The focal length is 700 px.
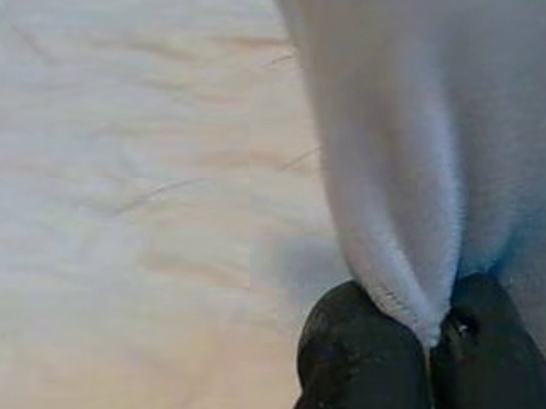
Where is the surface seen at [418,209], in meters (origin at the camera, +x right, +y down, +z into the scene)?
(0.017, 0.001, 0.080)

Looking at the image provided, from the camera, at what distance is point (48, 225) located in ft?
1.47

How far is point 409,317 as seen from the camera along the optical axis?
0.08m

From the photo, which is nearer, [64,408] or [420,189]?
[420,189]

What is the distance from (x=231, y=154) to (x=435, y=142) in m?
0.41

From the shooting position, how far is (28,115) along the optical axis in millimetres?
581

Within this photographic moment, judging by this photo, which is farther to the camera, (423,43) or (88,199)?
(88,199)

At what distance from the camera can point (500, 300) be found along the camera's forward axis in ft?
0.25

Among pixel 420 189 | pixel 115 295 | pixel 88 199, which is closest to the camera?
pixel 420 189

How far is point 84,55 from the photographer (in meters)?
0.67

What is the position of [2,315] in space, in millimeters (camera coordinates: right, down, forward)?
(-141, 59, 381)

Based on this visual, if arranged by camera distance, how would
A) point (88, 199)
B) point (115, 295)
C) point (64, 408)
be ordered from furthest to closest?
point (88, 199), point (115, 295), point (64, 408)

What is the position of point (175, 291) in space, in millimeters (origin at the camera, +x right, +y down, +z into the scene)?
(-50, 47, 373)

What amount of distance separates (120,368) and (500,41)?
0.938 feet

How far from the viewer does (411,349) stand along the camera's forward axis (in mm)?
72

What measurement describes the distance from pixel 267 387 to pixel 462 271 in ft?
0.78

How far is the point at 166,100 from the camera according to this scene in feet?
1.86

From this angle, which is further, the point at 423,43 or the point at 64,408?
the point at 64,408

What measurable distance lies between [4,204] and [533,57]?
44.6 cm

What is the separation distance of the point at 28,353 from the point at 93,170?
0.17m

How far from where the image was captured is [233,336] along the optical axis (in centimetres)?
33.8

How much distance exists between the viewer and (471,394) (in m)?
0.07

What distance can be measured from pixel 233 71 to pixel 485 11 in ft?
1.69
